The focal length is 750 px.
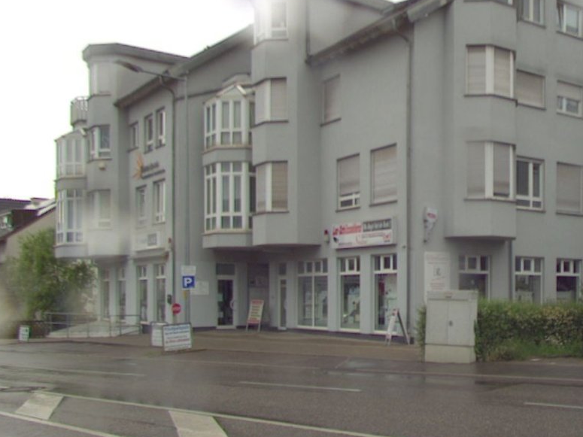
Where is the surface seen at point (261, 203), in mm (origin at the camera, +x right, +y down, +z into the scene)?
(-990, -491, 26779)

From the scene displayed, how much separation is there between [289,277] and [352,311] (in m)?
3.91

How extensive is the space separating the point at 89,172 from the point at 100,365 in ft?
53.0

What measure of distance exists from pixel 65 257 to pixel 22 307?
17.5 metres

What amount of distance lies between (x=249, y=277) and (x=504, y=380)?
18.7 metres

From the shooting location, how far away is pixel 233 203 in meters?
28.0

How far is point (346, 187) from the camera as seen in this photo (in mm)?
25215

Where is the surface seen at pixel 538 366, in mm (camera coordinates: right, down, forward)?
(5071, 2951, 14786)

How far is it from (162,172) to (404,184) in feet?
39.8

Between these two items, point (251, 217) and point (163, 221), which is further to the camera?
point (163, 221)

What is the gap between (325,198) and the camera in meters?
26.2

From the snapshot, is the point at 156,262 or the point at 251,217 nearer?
the point at 251,217

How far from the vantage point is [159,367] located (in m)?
19.3

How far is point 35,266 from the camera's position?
4353 centimetres

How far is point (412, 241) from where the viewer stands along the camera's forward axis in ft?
71.4

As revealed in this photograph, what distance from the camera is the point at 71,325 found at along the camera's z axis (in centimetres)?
3770

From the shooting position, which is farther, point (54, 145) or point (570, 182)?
point (54, 145)

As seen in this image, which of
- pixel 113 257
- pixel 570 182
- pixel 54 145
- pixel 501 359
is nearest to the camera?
pixel 501 359

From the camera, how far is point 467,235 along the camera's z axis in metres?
21.8

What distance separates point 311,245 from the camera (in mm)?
26122

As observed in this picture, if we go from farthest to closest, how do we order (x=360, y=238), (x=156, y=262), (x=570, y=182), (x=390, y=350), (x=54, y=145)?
(x=54, y=145) → (x=156, y=262) → (x=570, y=182) → (x=360, y=238) → (x=390, y=350)

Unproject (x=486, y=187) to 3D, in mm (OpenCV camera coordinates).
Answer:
(5758, -910, 21843)

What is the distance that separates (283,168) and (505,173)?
25.8 feet
